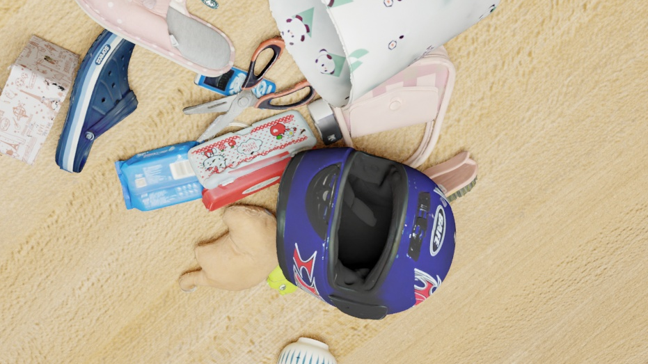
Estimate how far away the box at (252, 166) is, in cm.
102.8
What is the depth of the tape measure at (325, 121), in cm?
102.0
